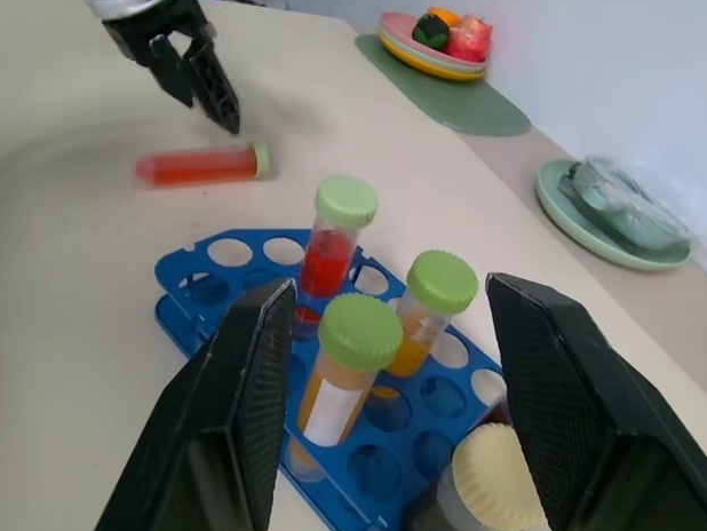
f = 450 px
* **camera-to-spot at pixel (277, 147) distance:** 47.1 centimetres.
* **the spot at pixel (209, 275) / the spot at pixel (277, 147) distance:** 22.6 centimetres.
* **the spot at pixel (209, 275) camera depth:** 28.6 centimetres.
